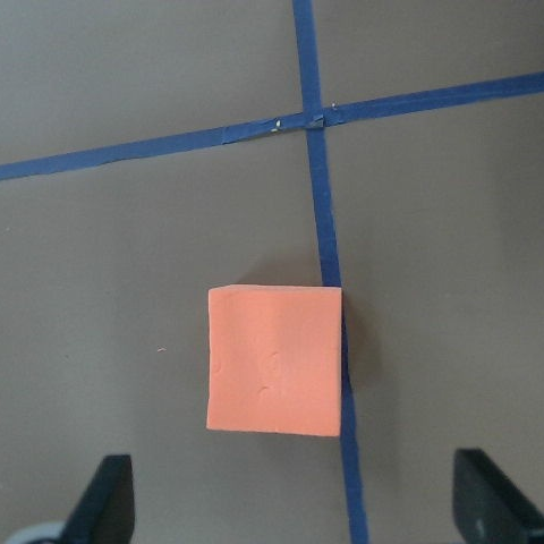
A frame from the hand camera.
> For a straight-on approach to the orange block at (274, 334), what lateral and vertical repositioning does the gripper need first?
left by 0.2 centimetres / up by 2.5 centimetres
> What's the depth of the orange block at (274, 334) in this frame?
22.5 centimetres
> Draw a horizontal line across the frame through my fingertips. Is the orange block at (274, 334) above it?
yes
